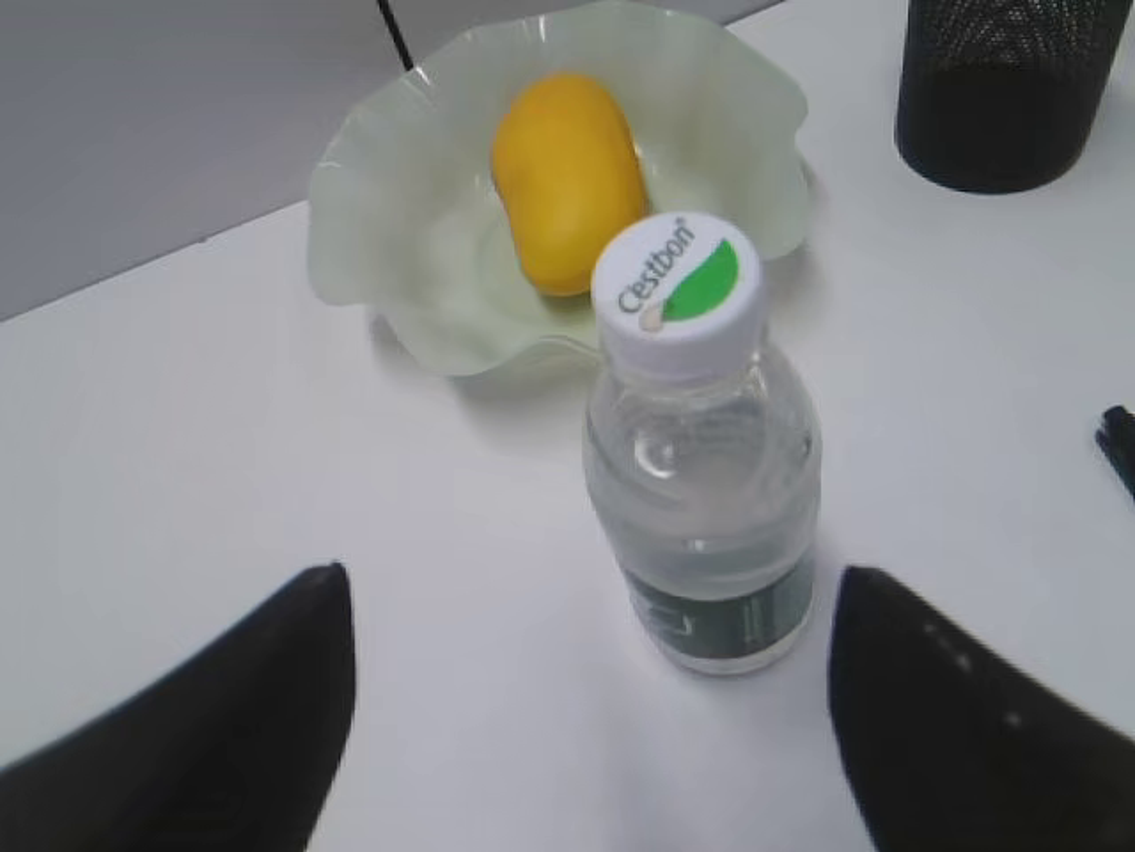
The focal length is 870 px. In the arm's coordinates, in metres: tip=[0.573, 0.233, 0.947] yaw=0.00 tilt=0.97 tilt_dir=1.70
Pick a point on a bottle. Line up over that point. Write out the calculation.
Bottle: pixel (703, 430)
Spot straight below the gripper: (688, 836)
Offset right in the picture ≈ 0.018 m
Offset up in the picture ≈ 0.059 m
Picture right, in the arm's axes = (cos(yaw), sin(yaw)) = (cos(0.00), sin(0.00)) = (1.000, 0.000)
Picture up, in the arm's axes = (-sin(yaw), cos(yaw)) = (0.000, 1.000)
Move = offset right × picture right + offset up × picture up = 0.018 × (1.000, 0.000) + 0.059 × (0.000, 1.000) = (0.018, 0.059) m
New position = tip + move = (0.573, 0.233) + (0.018, 0.059) = (0.591, 0.292) m
Distance to move = √(0.018² + 0.059²) = 0.062 m
Already lined up (within 0.02 m)? 0.062 ≥ 0.02, so no
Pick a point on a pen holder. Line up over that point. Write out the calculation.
Pen holder: pixel (1002, 75)
Spot straight below the gripper: (688, 836)
Offset right in the picture ≈ 0.141 m
Offset up in the picture ≈ 0.252 m
Picture right, in the arm's axes = (cos(yaw), sin(yaw)) = (cos(0.00), sin(0.00)) = (1.000, 0.000)
Picture up, in the arm's axes = (-sin(yaw), cos(yaw)) = (0.000, 1.000)
Move = offset right × picture right + offset up × picture up = 0.141 × (1.000, 0.000) + 0.252 × (0.000, 1.000) = (0.141, 0.252) m
New position = tip + move = (0.573, 0.233) + (0.141, 0.252) = (0.714, 0.485) m
Distance to move = √(0.141² + 0.252²) = 0.289 m
Already lined up (within 0.02 m)? 0.289 ≥ 0.02, so no
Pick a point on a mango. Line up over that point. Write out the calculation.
Mango: pixel (564, 160)
Spot straight below the gripper: (688, 836)
Offset right in the picture ≈ -0.029 m
Offset up in the picture ≈ 0.242 m
Picture right, in the arm's axes = (cos(yaw), sin(yaw)) = (cos(0.00), sin(0.00)) = (1.000, 0.000)
Picture up, in the arm's axes = (-sin(yaw), cos(yaw)) = (0.000, 1.000)
Move = offset right × picture right + offset up × picture up = -0.029 × (1.000, 0.000) + 0.242 × (0.000, 1.000) = (-0.029, 0.242) m
New position = tip + move = (0.573, 0.233) + (-0.029, 0.242) = (0.544, 0.475) m
Distance to move = √((-0.029)² + 0.242²) = 0.244 m
Already lined up (within 0.02 m)? 0.244 ≥ 0.02, so no
